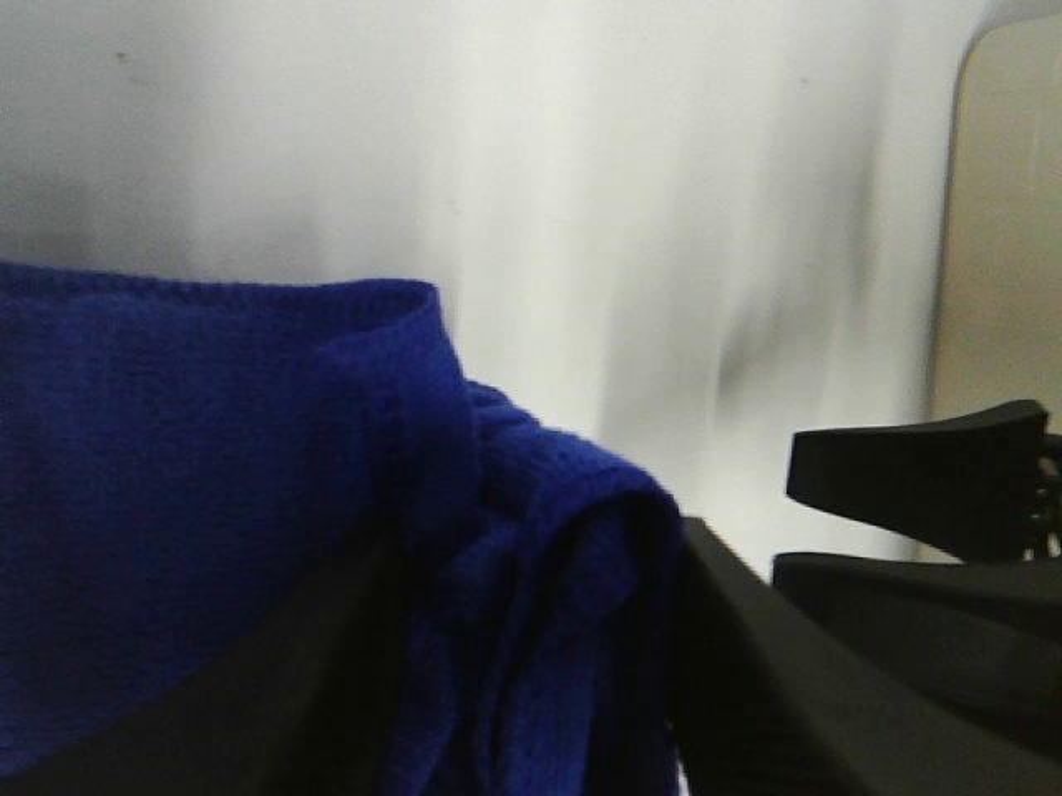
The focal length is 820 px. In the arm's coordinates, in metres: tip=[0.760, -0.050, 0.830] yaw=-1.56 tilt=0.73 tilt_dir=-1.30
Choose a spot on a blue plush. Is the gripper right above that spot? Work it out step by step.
Blue plush: at (201, 499)
Going straight down, the gripper lands at: (527, 576)
Gap right in the image: about -0.036 m
Gap up in the image: about 0.012 m
Image right, in the arm's axes = (cos(yaw), sin(yaw)) = (cos(-1.56), sin(-1.56)) = (0.011, -1.000)
Image up, in the arm's axes = (-sin(yaw), cos(yaw)) = (1.000, 0.011)
Move = gap right * image right + gap up * image up = -0.036 * (0.011, -1.000) + 0.012 * (1.000, 0.011) = (0.012, 0.036) m
Goal = tip + move = (0.760, -0.050) + (0.012, 0.036) = (0.772, -0.014) m
Length of the move = sqrt(0.012^2 + 0.036^2) = 0.038 m
Lined up (within 0.02 m)? 0.038 >= 0.02, so no
